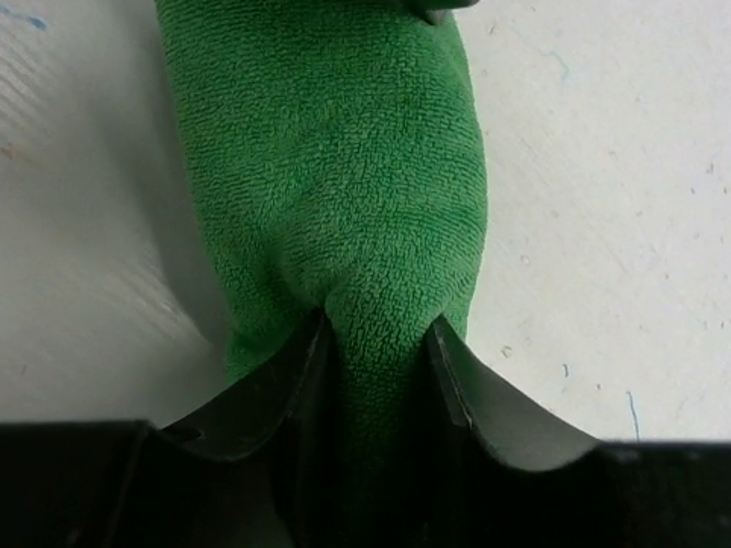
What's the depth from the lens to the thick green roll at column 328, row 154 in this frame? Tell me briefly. About 13.2 cm.
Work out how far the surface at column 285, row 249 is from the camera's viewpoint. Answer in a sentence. The camera is 13.4 cm from the surface at column 285, row 249.
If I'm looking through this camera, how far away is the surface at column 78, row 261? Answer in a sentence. It's 15.5 cm away.
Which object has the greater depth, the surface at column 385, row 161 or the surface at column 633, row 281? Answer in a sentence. The surface at column 633, row 281 is the farther one.
